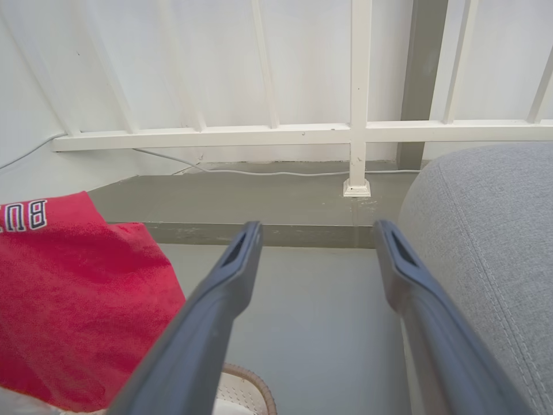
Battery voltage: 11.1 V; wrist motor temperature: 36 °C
what is distance of the white railing seen at (353, 132) to the camera
Reply in plain English.
I'd estimate 63.8 centimetres.
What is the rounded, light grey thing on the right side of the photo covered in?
Grey woven fabric
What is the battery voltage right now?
The battery voltage is 11.1 V.
Is the point at (390, 331) at a shallower depth than the point at (421, 318)? (yes/no)
no
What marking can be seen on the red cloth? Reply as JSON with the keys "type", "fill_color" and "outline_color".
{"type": "lettering", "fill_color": "white", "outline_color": "black"}
Distance of the white railing seen at (353, 132) relative to the point at (470, 75)? Reply in plain English.
Around 39.3 centimetres, point to point.
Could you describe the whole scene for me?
A two-fingered gripper reaches over a grey floor toward a low grey ledge with a white barred railing and a thin white cable along it. A red cloth with lettering lies on the left, and a rounded piece covered in grey fabric sits on the right. Part of a tan-rimmed object shows at the bottom edge.
